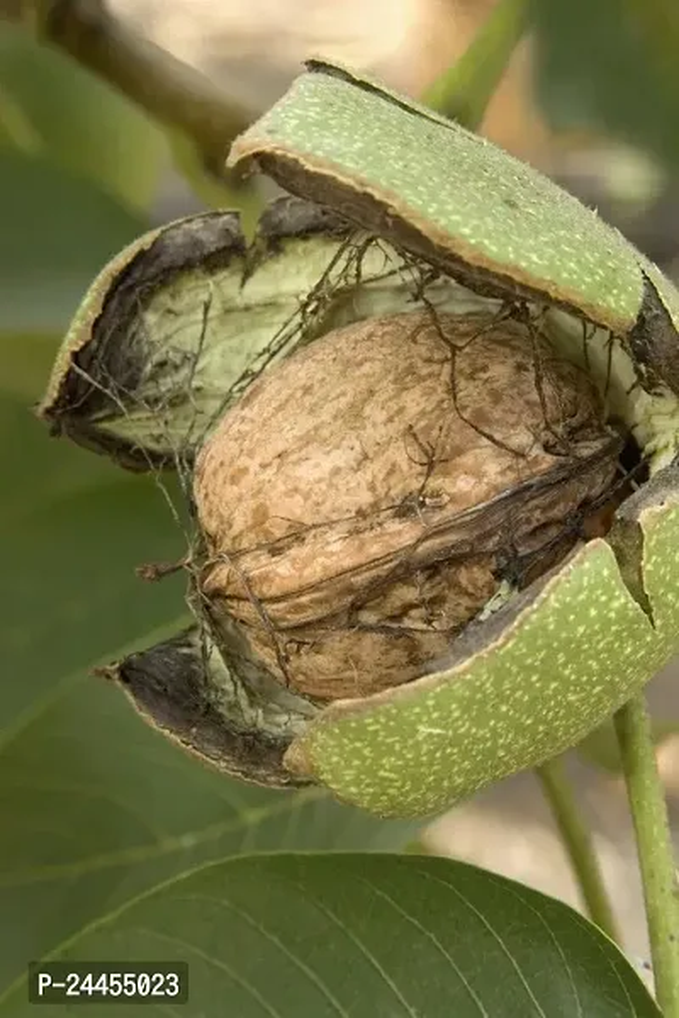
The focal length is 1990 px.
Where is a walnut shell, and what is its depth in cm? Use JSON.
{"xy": [392, 492], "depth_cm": 15.2}
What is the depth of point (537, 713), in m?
0.139
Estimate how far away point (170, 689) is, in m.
0.160
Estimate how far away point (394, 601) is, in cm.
15.3
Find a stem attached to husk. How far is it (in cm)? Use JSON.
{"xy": [577, 845], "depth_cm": 20.6}
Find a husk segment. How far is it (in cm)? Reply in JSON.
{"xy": [214, 324], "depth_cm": 17.5}
